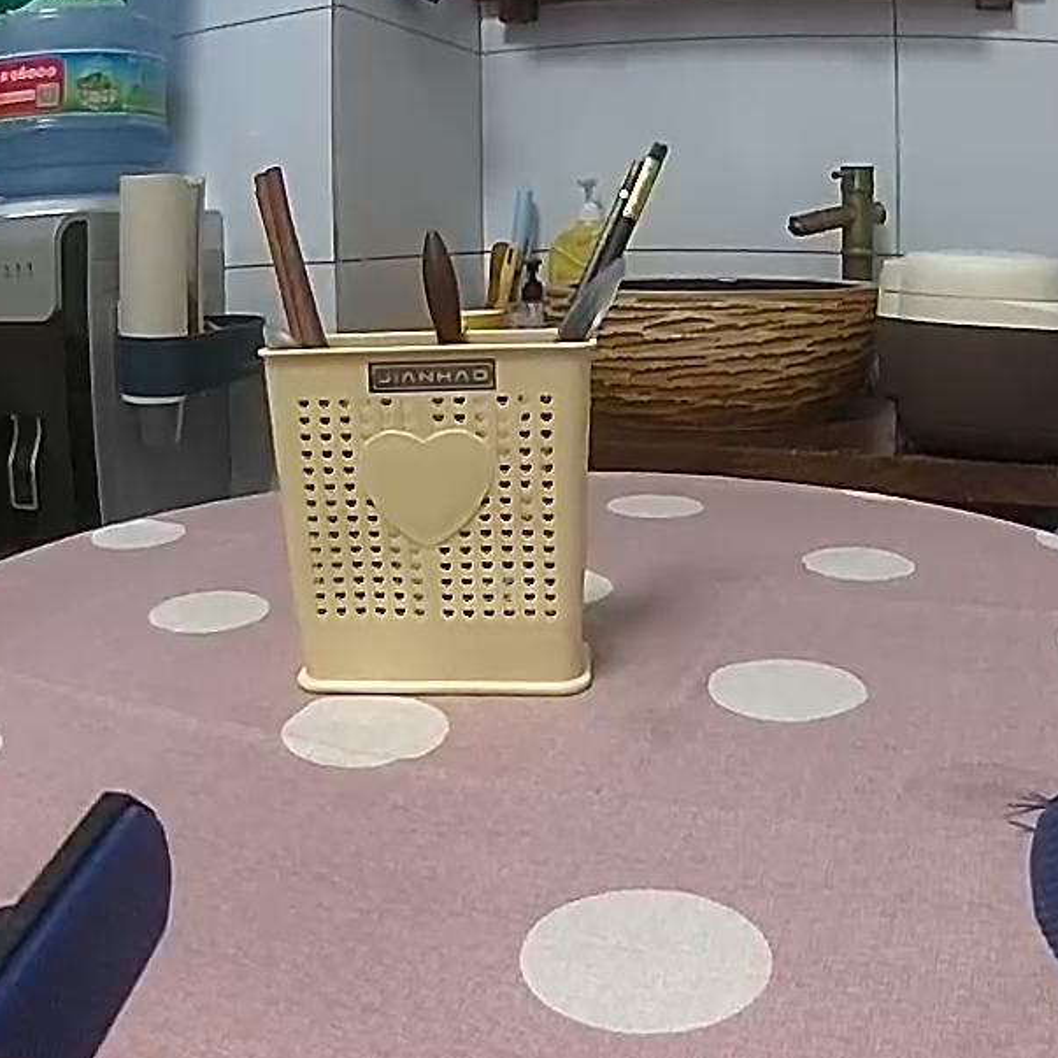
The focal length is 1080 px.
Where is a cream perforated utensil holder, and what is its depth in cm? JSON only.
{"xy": [444, 529], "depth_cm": 45.6}
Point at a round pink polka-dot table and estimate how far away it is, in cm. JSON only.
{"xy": [420, 1043], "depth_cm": 25.3}
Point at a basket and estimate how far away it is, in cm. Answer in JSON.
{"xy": [729, 348], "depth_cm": 104.8}
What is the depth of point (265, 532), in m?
0.738
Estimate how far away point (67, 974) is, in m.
0.082
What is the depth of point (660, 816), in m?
0.368
